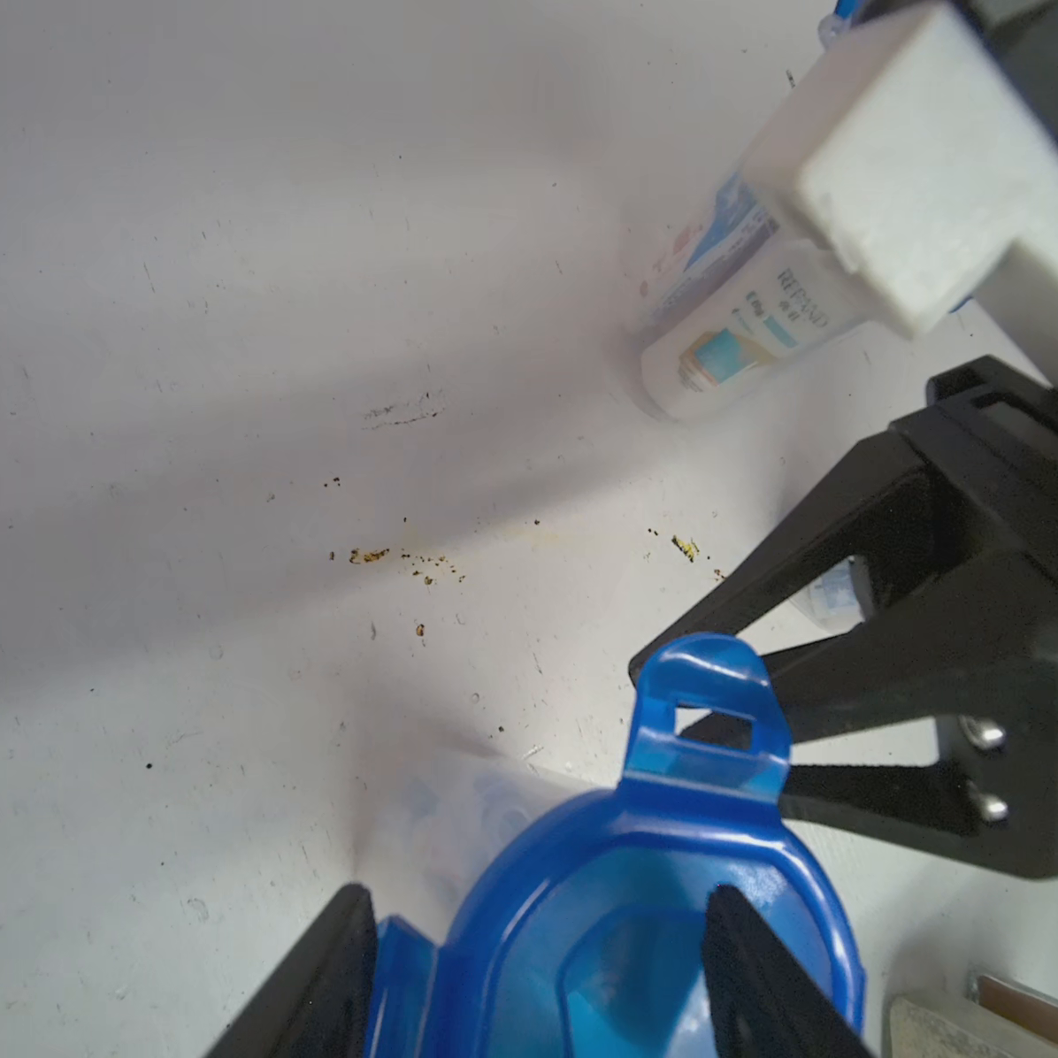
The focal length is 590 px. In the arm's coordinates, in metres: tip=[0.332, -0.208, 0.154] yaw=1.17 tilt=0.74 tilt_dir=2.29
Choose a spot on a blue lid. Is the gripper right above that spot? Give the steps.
Blue lid: at (563, 967)
Spot straight below the gripper: (513, 902)
Error right in the picture ≈ 0.007 m
Error up in the picture ≈ -0.008 m
Picture right, in the arm's axes = (cos(yaw), sin(yaw)) = (cos(1.17), sin(1.17)) = (0.390, 0.921)
Picture up, in the arm's axes = (-sin(yaw), cos(yaw)) = (-0.921, 0.390)
Move = error right * picture right + error up * picture up = 0.007 * (0.390, 0.921) + (-0.008) * (-0.921, 0.390) = (0.010, 0.003) m
Goal = tip + move = (0.332, -0.208) + (0.010, 0.003) = (0.342, -0.205) m
Distance to move = sqrt(0.010^2 + 0.003^2) = 0.010 m
Lined up (within 0.02 m)? 0.010 < 0.02, so yes
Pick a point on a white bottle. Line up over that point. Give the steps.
White bottle: at (781, 308)
Spot straight below the gripper: (513, 902)
Error right in the picture ≈ 0.118 m
Error up in the picture ≈ 0.152 m
Picture right, in the arm's axes = (cos(yaw), sin(yaw)) = (cos(1.17), sin(1.17)) = (0.390, 0.921)
Picture up, in the arm's axes = (-sin(yaw), cos(yaw)) = (-0.921, 0.390)
Move = error right * picture right + error up * picture up = 0.118 * (0.390, 0.921) + 0.152 * (-0.921, 0.390) = (-0.094, 0.168) m
Goal = tip + move = (0.332, -0.208) + (-0.094, 0.168) = (0.238, -0.040) m
Distance to move = sqrt((-0.094)^2 + 0.168^2) = 0.193 m
Lined up before the move (within 0.02 m)? 0.193 >= 0.02, so no
